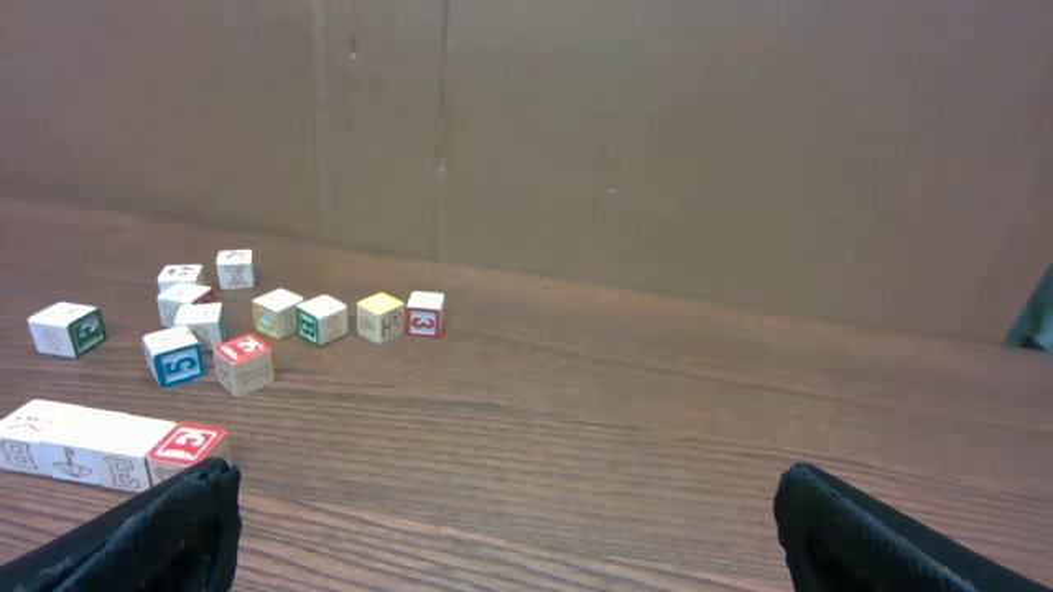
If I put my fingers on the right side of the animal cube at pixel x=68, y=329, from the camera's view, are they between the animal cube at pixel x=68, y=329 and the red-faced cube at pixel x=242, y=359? yes
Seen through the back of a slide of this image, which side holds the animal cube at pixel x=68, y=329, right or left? right
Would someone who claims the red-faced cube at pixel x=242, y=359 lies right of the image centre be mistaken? yes
